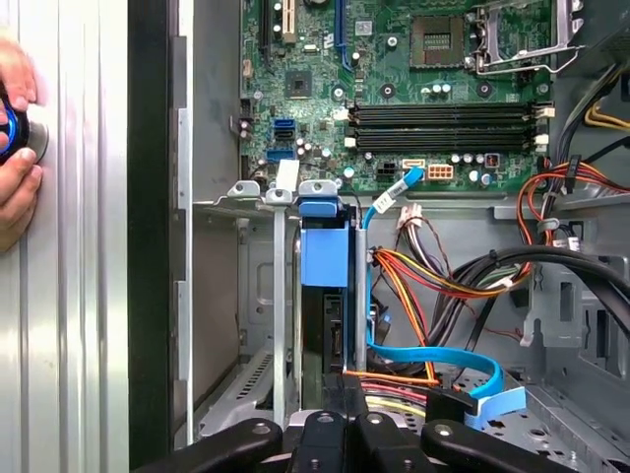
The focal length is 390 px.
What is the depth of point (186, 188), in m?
0.173
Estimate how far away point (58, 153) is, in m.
0.361
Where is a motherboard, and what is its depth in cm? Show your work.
Pixel: (366, 91)
Edge pixels: (241, 97), (550, 97)
Span in pixels = 550 - 241 = 309 px
Physical span: about 24.6 cm
Distance from the camera = focal length * physical span / span in pixels = 390 * 24.6 / 309 = 31.0 cm
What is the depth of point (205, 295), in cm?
25.4
